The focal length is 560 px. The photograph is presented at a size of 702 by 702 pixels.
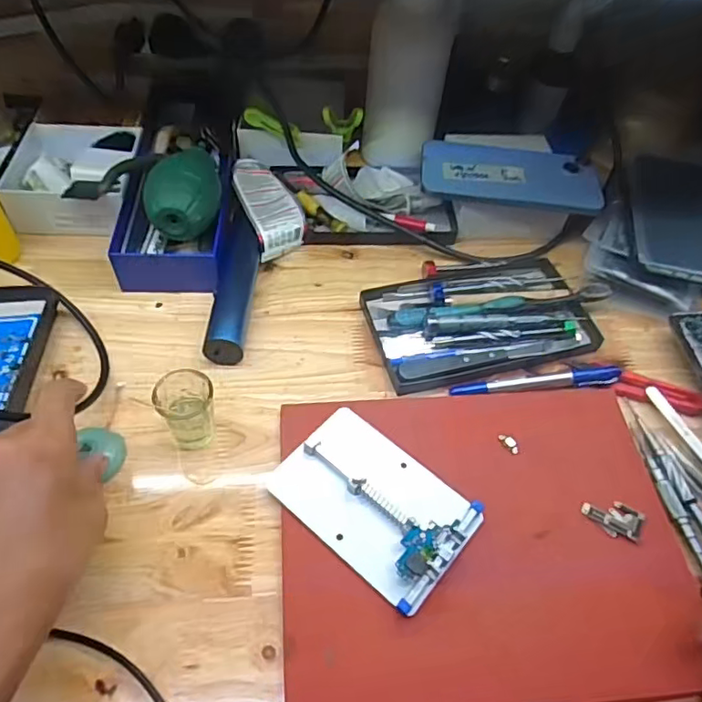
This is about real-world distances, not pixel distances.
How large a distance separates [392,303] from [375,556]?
211mm

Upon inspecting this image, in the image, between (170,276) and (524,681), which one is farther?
(170,276)

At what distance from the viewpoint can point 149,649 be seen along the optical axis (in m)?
0.31

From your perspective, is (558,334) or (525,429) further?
(558,334)

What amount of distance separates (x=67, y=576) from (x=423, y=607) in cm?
18.9

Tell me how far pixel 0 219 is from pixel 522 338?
427mm

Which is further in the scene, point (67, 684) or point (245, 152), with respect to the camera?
point (245, 152)

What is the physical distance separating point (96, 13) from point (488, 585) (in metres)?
0.57

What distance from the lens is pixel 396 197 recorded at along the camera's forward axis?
528mm

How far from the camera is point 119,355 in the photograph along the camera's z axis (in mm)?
425

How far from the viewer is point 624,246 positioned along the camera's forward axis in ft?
1.53

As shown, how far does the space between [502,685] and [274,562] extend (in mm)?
144

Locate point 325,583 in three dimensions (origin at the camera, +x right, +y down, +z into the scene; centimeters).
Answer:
(-1.5, 13.5, 32.8)

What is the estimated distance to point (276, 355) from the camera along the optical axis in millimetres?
435

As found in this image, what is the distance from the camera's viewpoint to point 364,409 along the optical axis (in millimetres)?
410

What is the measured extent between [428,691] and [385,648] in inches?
1.20

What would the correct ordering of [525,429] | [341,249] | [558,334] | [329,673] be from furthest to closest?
[341,249] → [558,334] → [525,429] → [329,673]

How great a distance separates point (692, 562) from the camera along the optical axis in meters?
0.35

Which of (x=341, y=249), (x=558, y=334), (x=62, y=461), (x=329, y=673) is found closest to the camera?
(x=62, y=461)

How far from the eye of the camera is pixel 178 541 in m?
0.34

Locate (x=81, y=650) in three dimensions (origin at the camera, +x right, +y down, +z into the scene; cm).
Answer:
(-14.5, 16.2, 30.4)

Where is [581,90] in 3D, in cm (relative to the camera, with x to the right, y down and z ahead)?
(22.7, -25.7, 55.5)

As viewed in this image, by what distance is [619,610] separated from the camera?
0.33 meters
